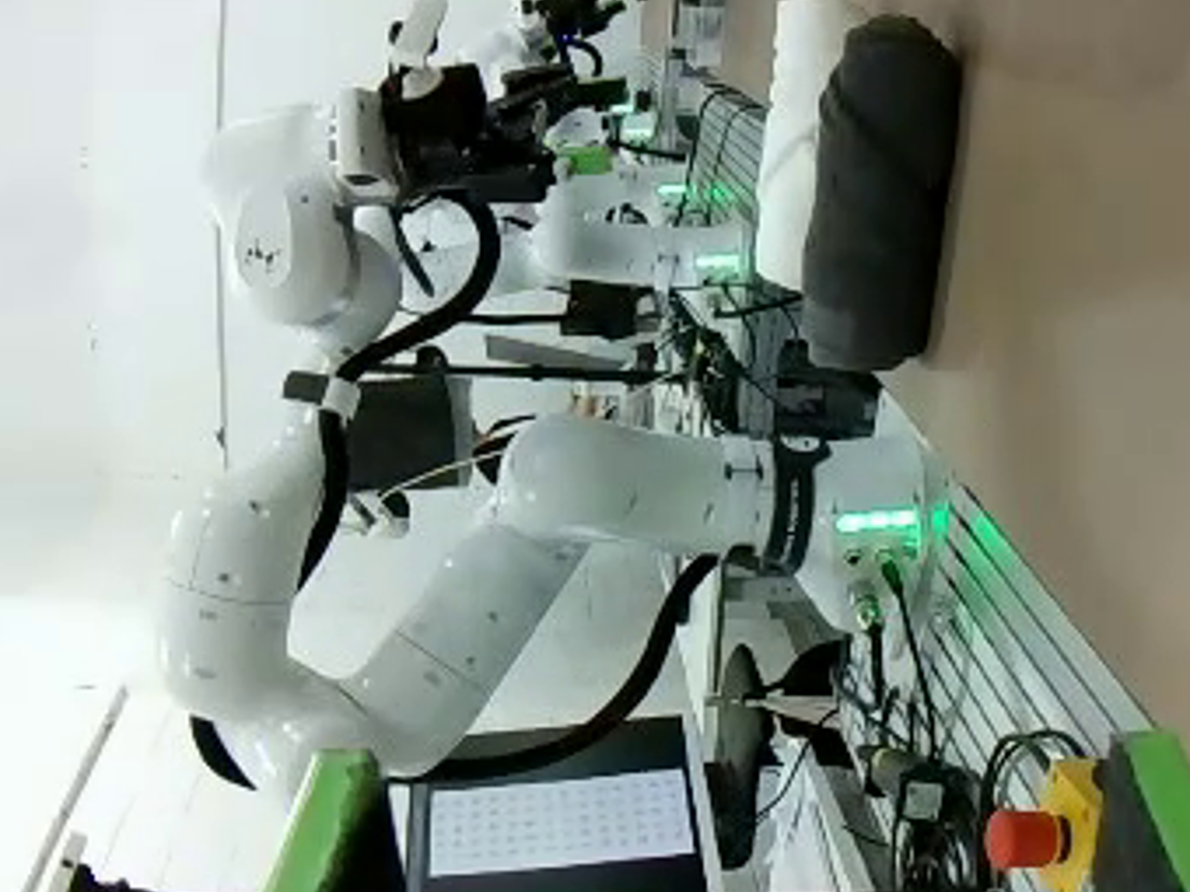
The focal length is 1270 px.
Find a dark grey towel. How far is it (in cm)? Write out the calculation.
Position in the image: (894, 92)
Edges: (864, 368), (899, 20)
Size in pixels = √((899 − 864)² + (368 − 20)²) = 350 px
Actual size ≈ 21.0 cm
Distance = focal length × actual size / size in pixels = 1270 × 21.0 / 350 = 76.2 cm
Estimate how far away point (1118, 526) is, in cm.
52.1
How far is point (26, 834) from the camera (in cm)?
315.2
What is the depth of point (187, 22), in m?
4.36
